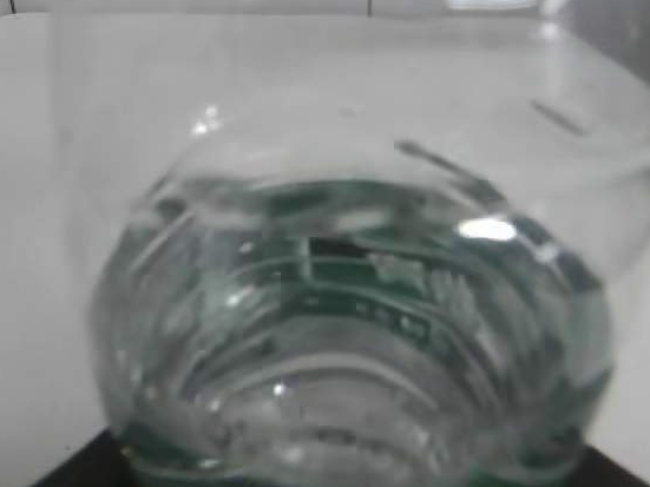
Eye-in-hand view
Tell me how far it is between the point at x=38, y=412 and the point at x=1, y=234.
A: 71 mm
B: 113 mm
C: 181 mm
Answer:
B
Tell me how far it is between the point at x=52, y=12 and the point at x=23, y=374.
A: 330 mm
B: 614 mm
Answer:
B
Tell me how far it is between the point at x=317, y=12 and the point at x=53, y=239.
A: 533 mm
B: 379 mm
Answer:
A
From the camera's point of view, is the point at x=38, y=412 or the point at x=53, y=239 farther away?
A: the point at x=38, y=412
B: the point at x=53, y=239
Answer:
B
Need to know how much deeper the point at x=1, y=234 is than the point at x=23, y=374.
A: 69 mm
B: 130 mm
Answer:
A
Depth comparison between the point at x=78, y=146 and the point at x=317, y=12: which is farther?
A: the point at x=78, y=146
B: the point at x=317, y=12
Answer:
B
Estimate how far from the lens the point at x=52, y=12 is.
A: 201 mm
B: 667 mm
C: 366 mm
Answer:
B
